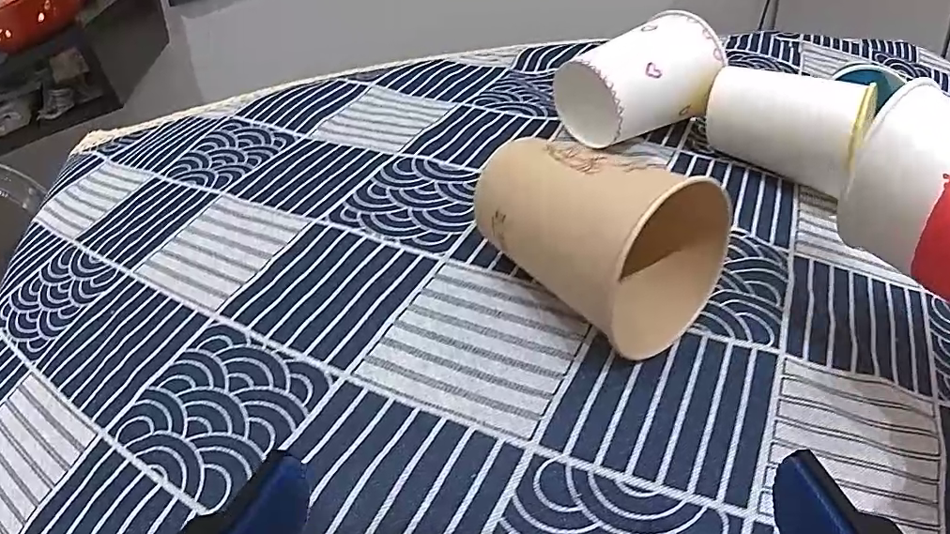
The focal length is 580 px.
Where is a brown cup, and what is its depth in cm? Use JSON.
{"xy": [606, 247], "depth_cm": 17.7}
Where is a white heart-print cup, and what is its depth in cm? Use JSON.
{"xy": [644, 78], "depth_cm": 29.5}
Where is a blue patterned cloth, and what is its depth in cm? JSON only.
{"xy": [447, 434], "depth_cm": 18.8}
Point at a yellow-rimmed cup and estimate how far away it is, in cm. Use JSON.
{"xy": [794, 125], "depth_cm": 27.6}
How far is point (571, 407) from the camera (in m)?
0.197
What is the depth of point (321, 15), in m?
0.865
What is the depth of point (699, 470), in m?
0.180
